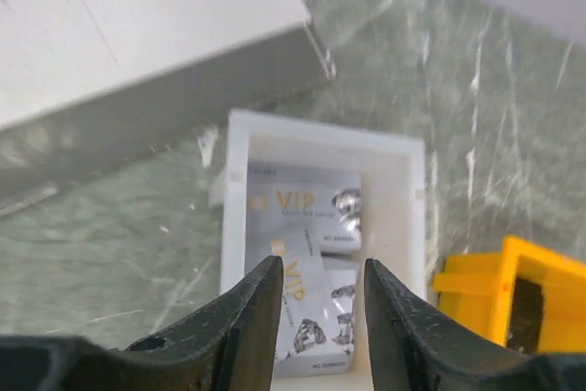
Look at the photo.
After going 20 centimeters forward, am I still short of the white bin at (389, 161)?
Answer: No
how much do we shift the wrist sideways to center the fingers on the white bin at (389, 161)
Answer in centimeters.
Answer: Close to 3.7 centimeters to the right.
